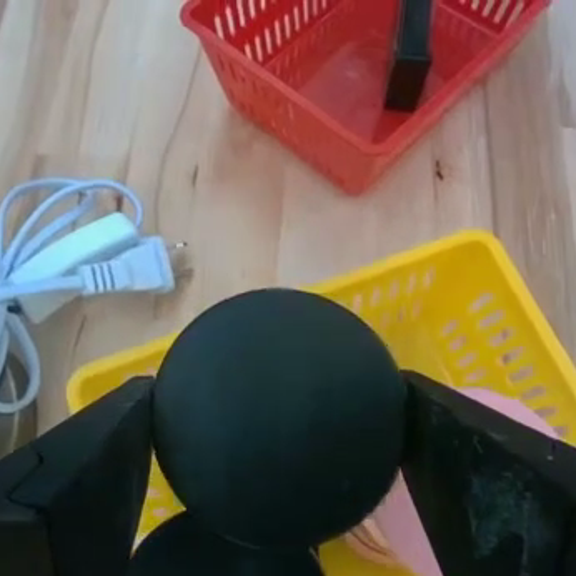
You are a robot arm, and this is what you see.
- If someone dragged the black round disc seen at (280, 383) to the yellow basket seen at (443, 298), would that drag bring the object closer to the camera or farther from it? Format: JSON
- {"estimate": "farther"}
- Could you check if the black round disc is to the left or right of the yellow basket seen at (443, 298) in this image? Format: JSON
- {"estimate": "left"}
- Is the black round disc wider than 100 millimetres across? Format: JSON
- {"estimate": false}
